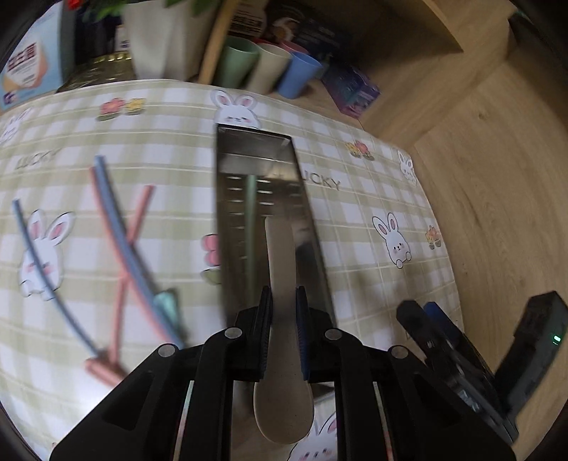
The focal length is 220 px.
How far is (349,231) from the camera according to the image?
286mm

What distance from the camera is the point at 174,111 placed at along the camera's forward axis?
0.24 m

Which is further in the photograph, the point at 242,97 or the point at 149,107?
the point at 242,97

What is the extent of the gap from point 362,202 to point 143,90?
397 millimetres

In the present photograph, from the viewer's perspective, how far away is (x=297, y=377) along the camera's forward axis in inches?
3.73

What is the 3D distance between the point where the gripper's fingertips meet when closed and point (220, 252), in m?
0.09

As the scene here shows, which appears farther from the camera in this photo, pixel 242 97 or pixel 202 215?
pixel 242 97

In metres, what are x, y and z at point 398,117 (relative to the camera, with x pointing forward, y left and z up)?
(0.408, -0.274, 0.280)

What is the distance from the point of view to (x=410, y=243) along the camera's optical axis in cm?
35.0

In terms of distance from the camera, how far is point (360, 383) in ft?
0.17

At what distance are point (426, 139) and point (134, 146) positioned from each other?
0.64 meters

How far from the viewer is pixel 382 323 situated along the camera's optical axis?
0.25 m

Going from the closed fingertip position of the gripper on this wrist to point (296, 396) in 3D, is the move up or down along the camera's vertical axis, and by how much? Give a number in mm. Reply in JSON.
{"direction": "down", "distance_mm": 45}

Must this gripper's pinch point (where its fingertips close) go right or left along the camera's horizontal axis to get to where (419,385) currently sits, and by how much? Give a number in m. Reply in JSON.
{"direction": "right", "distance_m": 0.045}

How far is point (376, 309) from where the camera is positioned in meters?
0.25

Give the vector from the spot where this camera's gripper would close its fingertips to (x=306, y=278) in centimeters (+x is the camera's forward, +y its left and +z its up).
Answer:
(7.1, -2.3, -0.5)

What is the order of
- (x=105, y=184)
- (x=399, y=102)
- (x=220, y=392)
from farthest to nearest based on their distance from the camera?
1. (x=399, y=102)
2. (x=105, y=184)
3. (x=220, y=392)

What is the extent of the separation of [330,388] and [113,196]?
0.30m

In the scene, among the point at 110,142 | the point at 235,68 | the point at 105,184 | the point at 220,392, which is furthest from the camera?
the point at 235,68

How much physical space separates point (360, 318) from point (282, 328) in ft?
0.54

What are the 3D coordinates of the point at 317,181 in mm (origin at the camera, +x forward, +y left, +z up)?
(300, -50, 77)

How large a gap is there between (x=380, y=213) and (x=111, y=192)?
377mm

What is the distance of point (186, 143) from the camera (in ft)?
0.77

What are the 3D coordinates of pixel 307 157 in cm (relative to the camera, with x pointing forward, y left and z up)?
(31.5, -3.9, 11.9)

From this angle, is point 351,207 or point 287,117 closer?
point 351,207

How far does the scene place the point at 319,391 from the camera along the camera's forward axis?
0.18 meters

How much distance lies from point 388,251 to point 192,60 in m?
0.46
